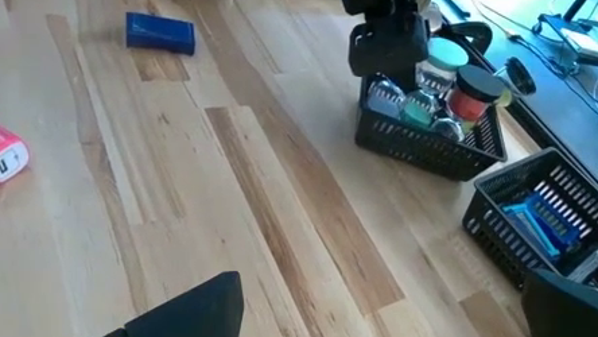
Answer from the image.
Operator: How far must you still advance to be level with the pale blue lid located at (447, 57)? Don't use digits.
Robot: Thirty-four centimetres.
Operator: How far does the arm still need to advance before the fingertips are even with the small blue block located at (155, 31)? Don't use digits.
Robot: Thirty-five centimetres.
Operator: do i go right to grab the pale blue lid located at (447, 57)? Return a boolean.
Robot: True
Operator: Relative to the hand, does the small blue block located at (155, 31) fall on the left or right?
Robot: Left.
